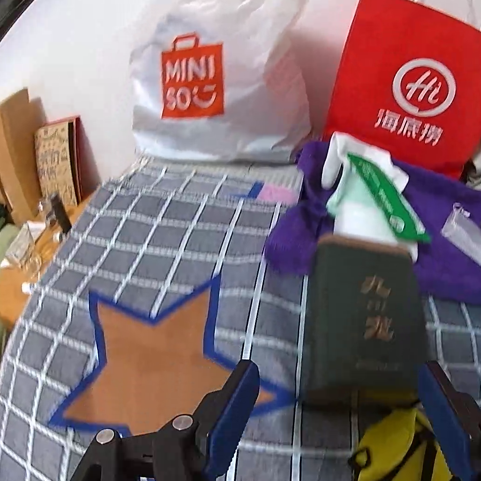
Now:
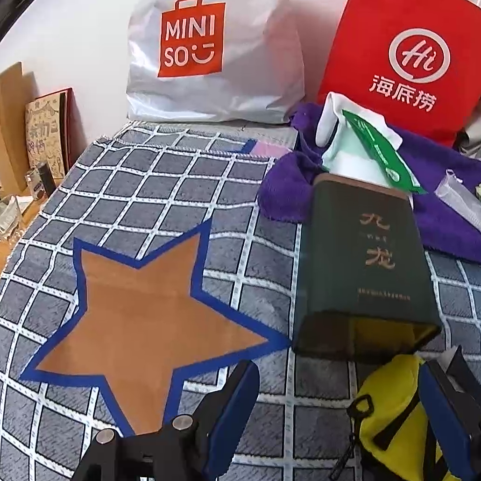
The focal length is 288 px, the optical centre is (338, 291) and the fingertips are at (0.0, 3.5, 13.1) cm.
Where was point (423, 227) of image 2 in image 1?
[427, 276]
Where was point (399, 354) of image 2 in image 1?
[398, 408]
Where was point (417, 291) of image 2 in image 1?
[413, 359]
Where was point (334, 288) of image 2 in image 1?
[334, 362]
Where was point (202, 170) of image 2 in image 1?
[210, 219]
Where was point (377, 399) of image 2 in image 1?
[375, 451]
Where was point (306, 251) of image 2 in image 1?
[311, 309]
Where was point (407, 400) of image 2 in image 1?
[402, 454]
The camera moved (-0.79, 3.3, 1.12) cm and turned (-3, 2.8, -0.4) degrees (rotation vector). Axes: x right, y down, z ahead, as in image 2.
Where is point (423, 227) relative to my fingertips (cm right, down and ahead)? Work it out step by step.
Match in image 1: (427, 276)
Lens distortion: too large to triangulate
Depth ≈ 25.1 cm
Right of the camera ≈ 7.8 cm
Down from the camera ≈ -5.9 cm
From the fingertips = (right, down, depth) − fingertips = (7.8, -5.9, 25.1) − (0.0, 3.5, 13.1) = (7.8, -9.4, 12.0) cm
Between the fingers? no
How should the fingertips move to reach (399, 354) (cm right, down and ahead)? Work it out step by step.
Match in image 1: (398, 408)
Lens distortion: too large to triangulate
Depth ≈ 18.7 cm
Right of the camera ≈ 4.1 cm
Down from the camera ≈ 4.2 cm
From the fingertips = (right, down, depth) − fingertips = (4.1, 4.2, 18.7) − (0.0, 3.5, 13.1) = (4.1, 0.7, 5.6) cm
Between the fingers? no
